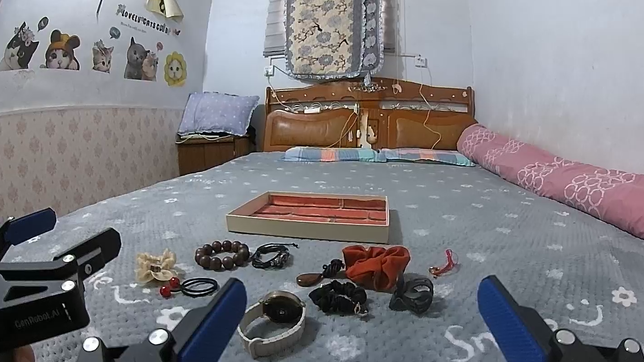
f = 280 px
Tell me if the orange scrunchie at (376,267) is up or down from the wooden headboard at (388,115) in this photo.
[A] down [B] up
A
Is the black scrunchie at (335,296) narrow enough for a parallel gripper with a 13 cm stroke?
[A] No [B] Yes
B
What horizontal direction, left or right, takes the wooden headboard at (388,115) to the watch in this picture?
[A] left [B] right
A
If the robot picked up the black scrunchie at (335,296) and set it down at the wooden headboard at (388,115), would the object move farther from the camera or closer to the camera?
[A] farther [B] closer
A
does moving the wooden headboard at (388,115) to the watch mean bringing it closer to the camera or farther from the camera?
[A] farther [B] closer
B
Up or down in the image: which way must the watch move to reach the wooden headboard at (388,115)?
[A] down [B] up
B
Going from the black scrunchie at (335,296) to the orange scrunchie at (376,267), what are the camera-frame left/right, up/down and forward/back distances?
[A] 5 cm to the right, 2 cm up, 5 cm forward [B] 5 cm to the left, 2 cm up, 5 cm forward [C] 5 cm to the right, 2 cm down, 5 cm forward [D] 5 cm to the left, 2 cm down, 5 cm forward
A
